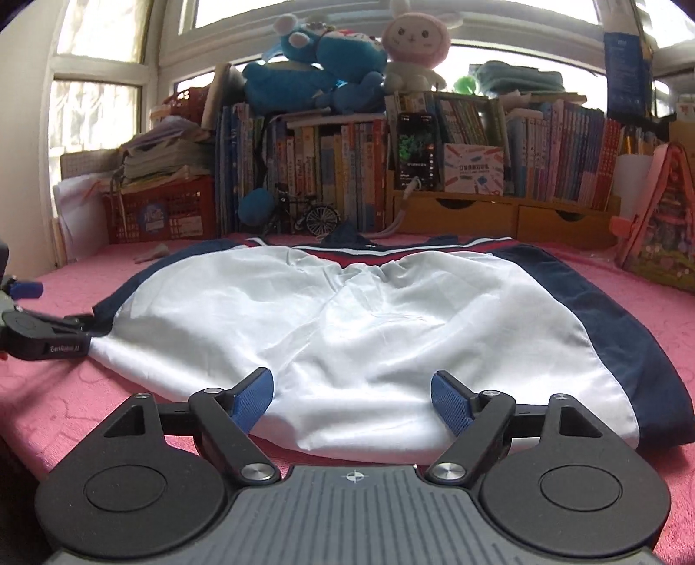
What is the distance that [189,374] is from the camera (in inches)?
6.82

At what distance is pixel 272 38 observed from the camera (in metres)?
0.648

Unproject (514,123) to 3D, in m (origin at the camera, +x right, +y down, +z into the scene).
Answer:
(0.317, -0.348, 0.523)

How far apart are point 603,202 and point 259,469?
754mm

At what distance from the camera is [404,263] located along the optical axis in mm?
310

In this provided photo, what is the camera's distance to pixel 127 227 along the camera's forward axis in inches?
25.92

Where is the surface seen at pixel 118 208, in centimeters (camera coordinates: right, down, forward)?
(-59.0, -22.5, 63.0)

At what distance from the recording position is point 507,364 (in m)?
0.165

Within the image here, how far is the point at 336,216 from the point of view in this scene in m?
0.634

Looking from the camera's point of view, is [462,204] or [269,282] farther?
[462,204]

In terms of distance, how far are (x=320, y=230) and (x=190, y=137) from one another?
355mm

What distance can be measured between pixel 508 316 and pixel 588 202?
56.8 cm

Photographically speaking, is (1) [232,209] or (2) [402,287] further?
(1) [232,209]

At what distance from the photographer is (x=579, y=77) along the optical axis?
561 millimetres

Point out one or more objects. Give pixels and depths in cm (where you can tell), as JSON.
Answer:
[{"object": "toy bicycle", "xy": [309, 217], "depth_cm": 62.6}, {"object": "pink house-shaped box", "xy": [660, 226]}, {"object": "white garment", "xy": [348, 326], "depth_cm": 21.5}, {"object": "pink cover", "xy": [65, 391]}]

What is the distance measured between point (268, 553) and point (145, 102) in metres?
1.149

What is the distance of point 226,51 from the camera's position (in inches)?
26.66

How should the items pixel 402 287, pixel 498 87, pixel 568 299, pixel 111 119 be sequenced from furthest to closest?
pixel 111 119 → pixel 498 87 → pixel 402 287 → pixel 568 299
